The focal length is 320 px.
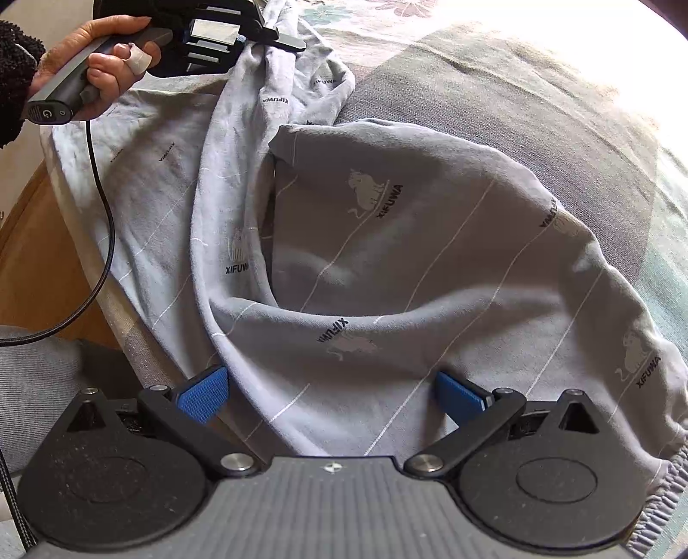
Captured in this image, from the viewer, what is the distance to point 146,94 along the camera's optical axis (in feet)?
0.92

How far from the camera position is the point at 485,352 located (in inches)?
5.32

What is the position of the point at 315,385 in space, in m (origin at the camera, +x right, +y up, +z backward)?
(-0.008, -0.042, -0.146)

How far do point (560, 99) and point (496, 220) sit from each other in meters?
0.19

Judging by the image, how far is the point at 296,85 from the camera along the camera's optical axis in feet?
0.73

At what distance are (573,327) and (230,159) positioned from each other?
23.3cm

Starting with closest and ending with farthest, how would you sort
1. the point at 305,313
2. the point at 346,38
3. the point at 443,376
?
the point at 443,376
the point at 305,313
the point at 346,38

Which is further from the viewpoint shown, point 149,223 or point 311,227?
point 149,223

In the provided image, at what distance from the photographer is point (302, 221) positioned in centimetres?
18.1

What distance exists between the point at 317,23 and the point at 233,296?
0.33 m

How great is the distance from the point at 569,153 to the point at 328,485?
252 millimetres

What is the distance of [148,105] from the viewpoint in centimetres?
27.2

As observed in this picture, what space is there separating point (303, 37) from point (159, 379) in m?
0.34

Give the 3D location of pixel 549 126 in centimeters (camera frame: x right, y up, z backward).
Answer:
(16.7, 13.0, -17.9)

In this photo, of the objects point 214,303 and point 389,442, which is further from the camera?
point 214,303

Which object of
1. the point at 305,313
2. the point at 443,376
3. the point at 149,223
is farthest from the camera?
the point at 149,223

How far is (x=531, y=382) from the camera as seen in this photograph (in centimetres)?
12.7

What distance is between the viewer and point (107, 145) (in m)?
0.26

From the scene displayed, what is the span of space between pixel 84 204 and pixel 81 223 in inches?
0.85

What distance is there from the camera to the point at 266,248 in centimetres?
18.5

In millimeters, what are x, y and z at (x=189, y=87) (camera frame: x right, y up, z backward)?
(-152, 221, -265)

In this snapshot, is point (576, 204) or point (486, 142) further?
point (486, 142)

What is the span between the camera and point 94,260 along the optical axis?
217 mm
